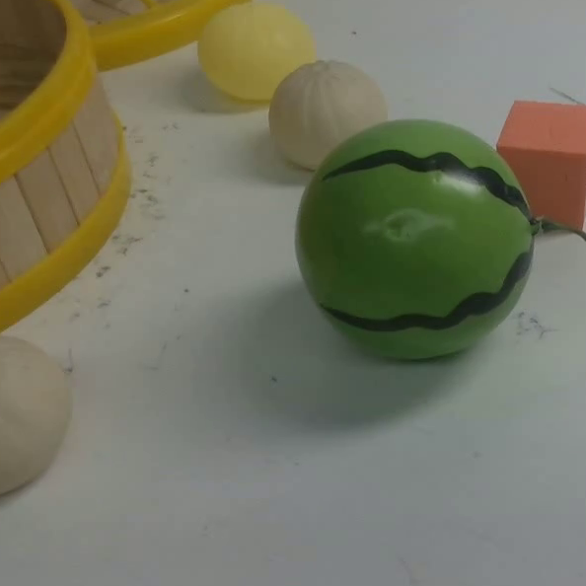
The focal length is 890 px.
> For an observer opposite the camera and looking at it, does the orange block at (547, 146) appear to the right of the green ball?
no
> Which way, right or left, should the view swing so the shot moves off the orange block at (547, 146) and onto the green ball?
left
